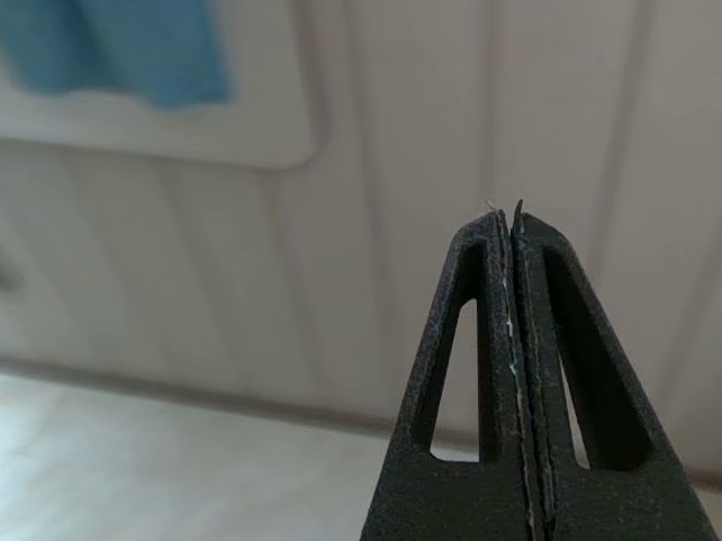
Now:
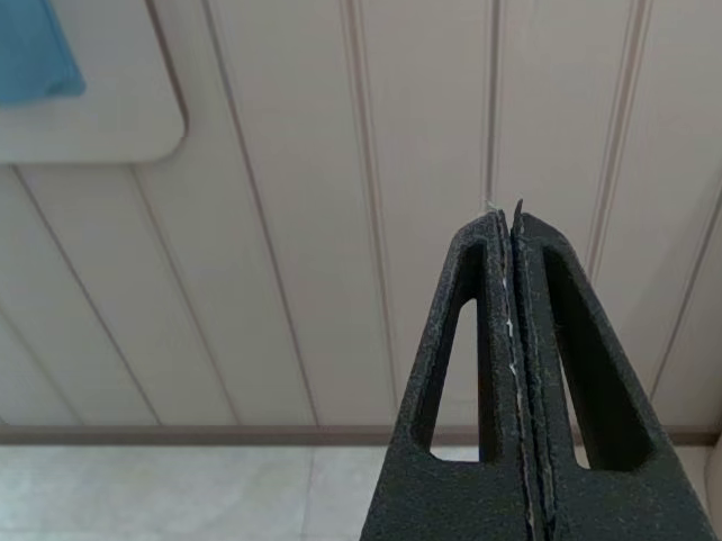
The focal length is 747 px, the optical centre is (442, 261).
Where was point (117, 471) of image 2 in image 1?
[211, 434]
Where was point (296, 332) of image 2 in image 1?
[392, 335]
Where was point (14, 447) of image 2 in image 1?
[123, 395]
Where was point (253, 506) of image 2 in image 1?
[330, 488]
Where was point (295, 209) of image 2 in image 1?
[408, 227]
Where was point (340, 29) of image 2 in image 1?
[476, 71]
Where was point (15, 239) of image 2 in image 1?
[150, 219]
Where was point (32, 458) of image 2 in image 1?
[137, 408]
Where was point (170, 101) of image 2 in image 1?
[307, 119]
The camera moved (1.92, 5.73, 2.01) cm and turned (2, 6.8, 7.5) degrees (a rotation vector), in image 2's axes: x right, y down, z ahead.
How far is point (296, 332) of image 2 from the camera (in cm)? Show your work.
Match in image 1: (392, 335)
Lens distortion: small
With the camera's turn undone = (392, 335) rotated by (-2, -6.8, -7.5) degrees = (314, 375)
Disparity in y = 375 - 332 = 43 px
Pixels from centre = 375 - 261 = 114 px
Depth = (focal length · move down - pixels from centre · move ahead) / disparity = (747 · 5.73 - 114 · 2.01) / 43 = (4280.31 - 229.14) / 43 = 4051.17 / 43 = 94.2 cm
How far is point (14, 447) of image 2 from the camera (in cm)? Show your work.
Match in image 1: (123, 395)
Lens distortion: small
With the camera's turn undone = (123, 395) rotated by (-2, -6.8, -7.5) degrees = (33, 480)
Disparity in y = 480 - 447 = 33 px
Pixels from centre = 480 - 261 = 219 px
Depth = (focal length · move down - pixels from centre · move ahead) / disparity = (747 · 5.73 - 219 · 2.01) / 33 = (4280.31 - 440.19) / 33 = 3840.12 / 33 = 116.4 cm
